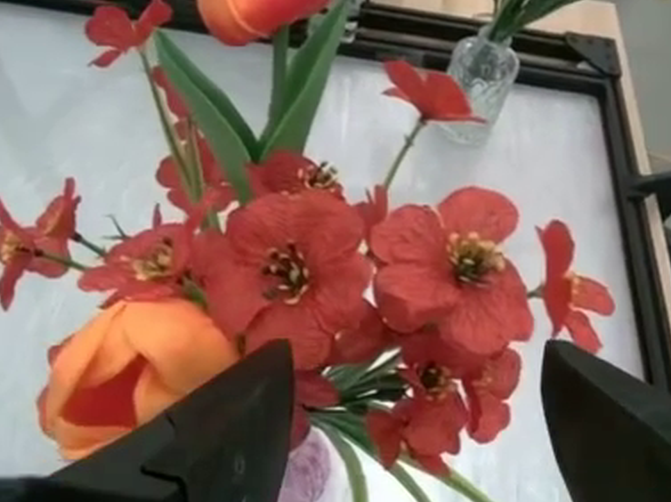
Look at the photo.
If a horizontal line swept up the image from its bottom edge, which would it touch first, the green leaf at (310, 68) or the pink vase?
The pink vase
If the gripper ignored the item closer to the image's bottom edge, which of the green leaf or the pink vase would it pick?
The green leaf
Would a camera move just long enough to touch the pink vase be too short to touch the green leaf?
No
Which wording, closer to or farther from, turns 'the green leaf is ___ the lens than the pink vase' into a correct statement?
Closer to
